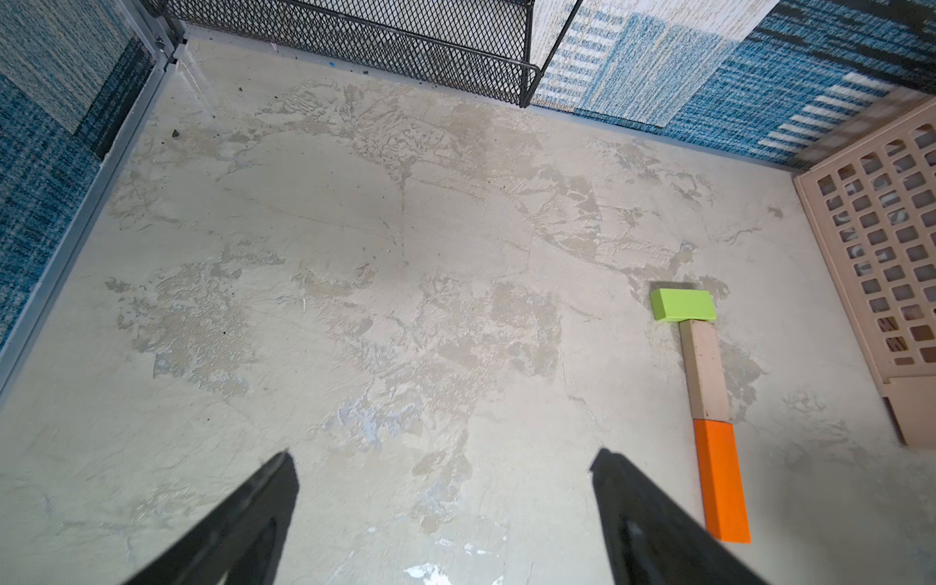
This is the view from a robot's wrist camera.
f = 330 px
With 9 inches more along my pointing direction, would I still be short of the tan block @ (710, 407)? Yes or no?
no
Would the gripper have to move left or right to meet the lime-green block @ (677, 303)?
right
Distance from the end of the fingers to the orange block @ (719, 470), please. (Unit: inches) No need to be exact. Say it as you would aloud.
thirteen inches
